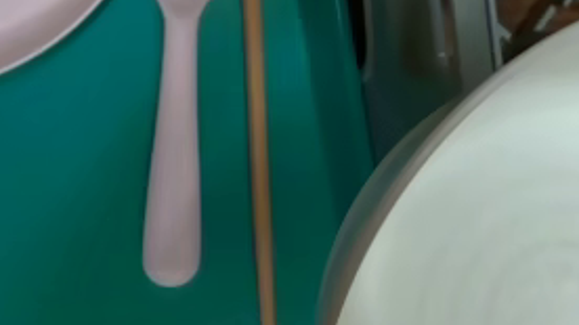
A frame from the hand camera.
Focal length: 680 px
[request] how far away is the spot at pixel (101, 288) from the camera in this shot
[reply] Approx. 0.273 meters
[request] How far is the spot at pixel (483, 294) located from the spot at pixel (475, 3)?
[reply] Approx. 0.084 meters
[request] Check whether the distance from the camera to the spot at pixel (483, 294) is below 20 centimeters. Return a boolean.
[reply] True
